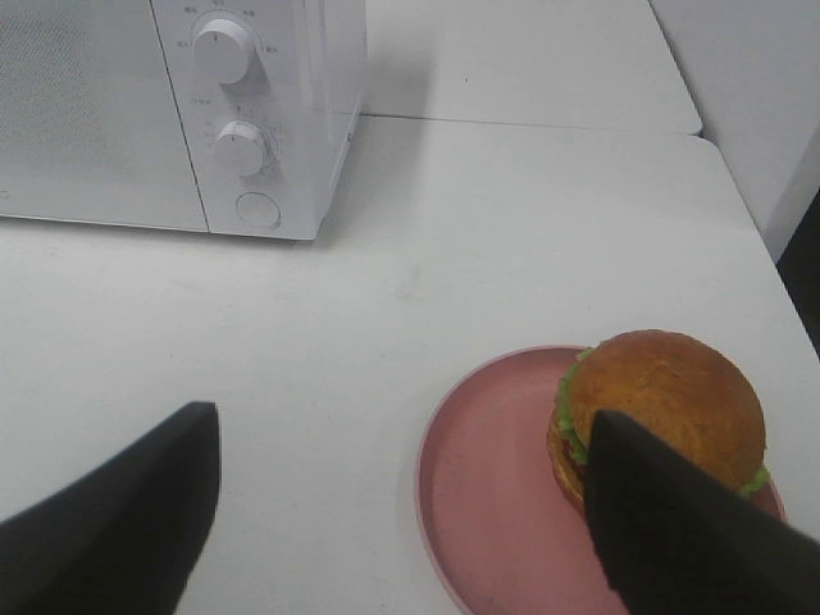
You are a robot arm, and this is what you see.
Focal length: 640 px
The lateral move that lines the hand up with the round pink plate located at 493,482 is 2.2 in to the right.
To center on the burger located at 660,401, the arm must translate right.
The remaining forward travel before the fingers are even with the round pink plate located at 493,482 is 8.8 in.
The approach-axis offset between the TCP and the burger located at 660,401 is 6.7 in.
